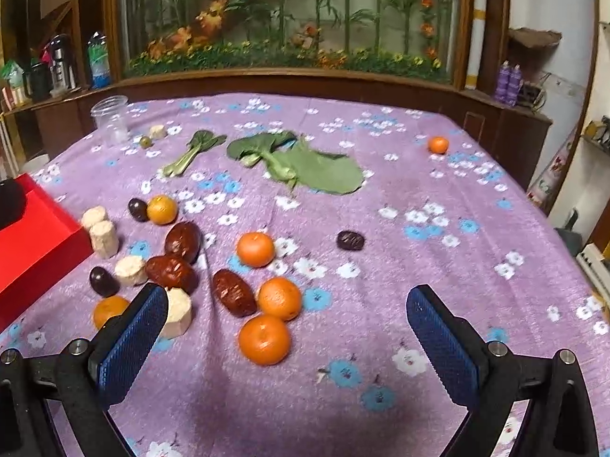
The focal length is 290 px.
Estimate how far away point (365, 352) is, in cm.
18.1
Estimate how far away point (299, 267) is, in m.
0.250
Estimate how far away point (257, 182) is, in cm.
36.4
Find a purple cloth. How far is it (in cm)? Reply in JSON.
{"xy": [357, 408], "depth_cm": 14.6}
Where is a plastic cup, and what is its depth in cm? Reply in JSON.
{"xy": [109, 111], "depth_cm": 44.6}
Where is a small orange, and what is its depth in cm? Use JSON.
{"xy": [263, 338], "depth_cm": 16.7}
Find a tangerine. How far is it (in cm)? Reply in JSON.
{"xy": [256, 249], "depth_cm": 24.1}
